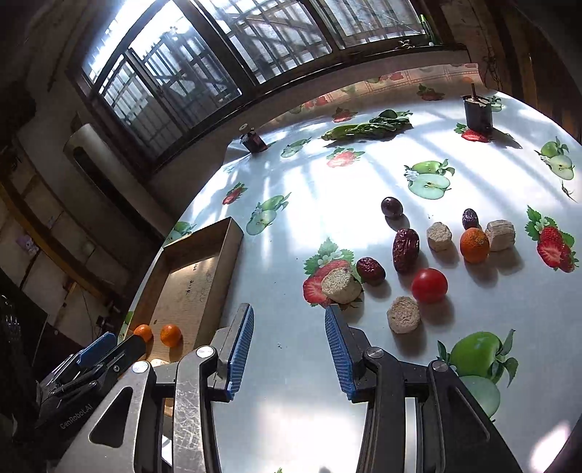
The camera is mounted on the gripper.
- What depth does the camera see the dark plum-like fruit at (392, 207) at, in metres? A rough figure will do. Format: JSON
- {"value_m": 0.23}
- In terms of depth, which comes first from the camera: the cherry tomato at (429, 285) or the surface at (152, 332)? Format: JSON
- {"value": "cherry tomato at (429, 285)"}
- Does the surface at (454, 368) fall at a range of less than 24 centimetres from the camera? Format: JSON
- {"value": true}
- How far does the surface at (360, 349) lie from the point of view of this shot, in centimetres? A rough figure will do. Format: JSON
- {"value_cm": 8}
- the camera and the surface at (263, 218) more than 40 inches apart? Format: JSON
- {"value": false}
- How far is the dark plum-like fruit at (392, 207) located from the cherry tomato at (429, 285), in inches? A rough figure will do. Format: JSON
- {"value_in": 4}
